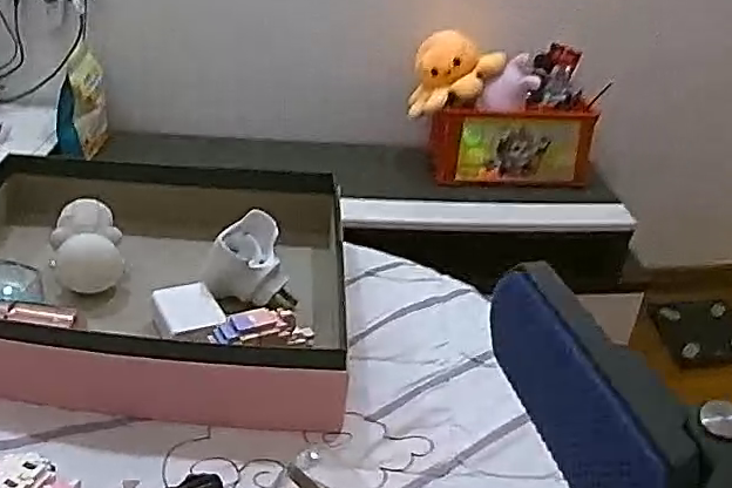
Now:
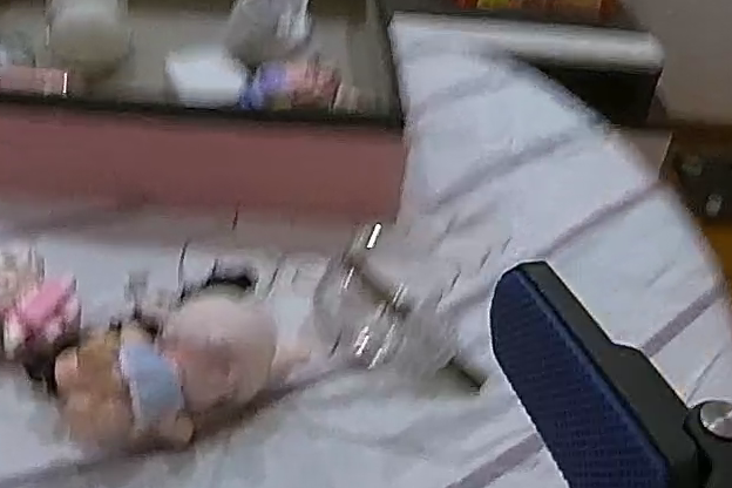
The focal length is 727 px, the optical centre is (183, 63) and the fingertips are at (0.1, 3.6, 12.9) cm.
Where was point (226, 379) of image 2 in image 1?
out of view
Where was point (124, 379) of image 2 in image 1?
out of view
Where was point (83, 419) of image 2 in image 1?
out of view
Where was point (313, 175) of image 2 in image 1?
[272, 397]
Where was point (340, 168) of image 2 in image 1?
[293, 391]
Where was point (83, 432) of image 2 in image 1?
out of view
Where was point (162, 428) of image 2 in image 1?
out of view
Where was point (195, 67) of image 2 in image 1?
[178, 300]
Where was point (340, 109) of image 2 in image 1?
[296, 342]
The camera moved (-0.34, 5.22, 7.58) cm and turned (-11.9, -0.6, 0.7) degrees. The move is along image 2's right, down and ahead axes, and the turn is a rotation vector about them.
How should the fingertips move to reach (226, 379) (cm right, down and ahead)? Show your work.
Same point in image 1: out of view, so can't triangulate
Depth ~ 21.3 cm
Right of the camera ~ 1.4 cm
Down from the camera ~ 9.9 cm
From the fingertips = (right, down, depth) - fingertips = (1.4, 9.9, 21.3) - (0.1, 3.6, 12.9) = (1.3, 6.3, 8.4) cm
Between the fingers? no
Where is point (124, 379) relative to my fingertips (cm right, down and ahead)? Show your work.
Same point in image 1: out of view, so can't triangulate
Depth ~ 20.0 cm
Right of the camera ~ -1.7 cm
Down from the camera ~ 9.3 cm
From the fingertips = (right, down, depth) - fingertips = (-1.7, 9.3, 20.0) - (0.1, 3.6, 12.9) = (-1.8, 5.7, 7.1) cm
Between the fingers? no
